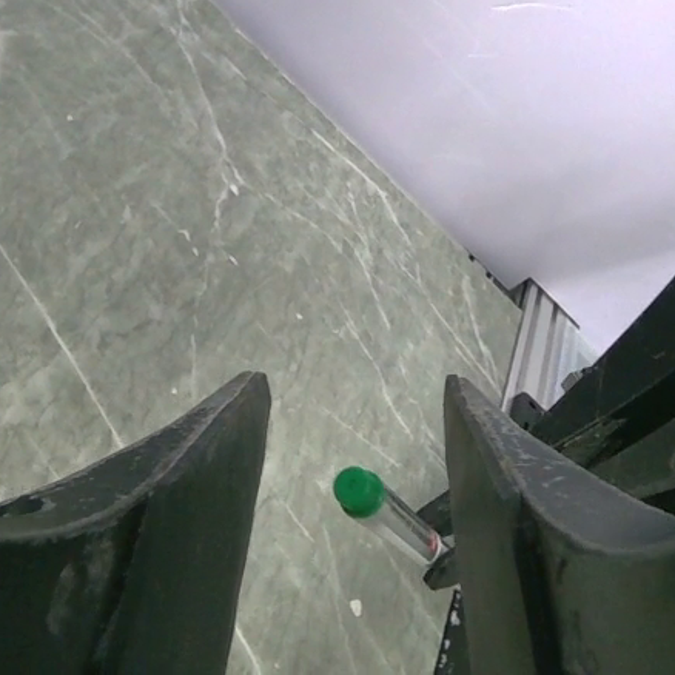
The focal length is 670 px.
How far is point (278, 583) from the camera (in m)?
0.400
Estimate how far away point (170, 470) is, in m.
0.088
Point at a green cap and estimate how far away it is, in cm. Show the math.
Location: (358, 486)
Edge pixels: (346, 469), (372, 512)
Size in pixels = sqrt((372 - 346)^2 + (512 - 469)^2) = 50 px
True size ≈ 1.1 cm
Depth = focal length * true size / size in pixels = 670 * 1.1 / 50 = 14.7 cm
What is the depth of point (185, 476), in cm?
8.8
